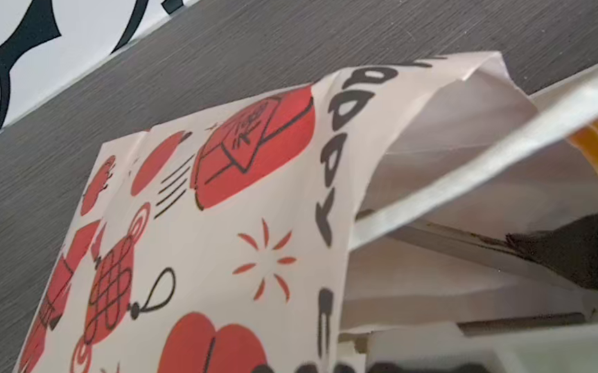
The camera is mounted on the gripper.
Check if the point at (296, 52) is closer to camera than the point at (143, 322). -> No.
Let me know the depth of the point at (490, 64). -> 4.9 inches.
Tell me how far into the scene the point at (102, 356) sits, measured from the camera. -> 6.5 inches.
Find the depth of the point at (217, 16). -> 18.1 inches.
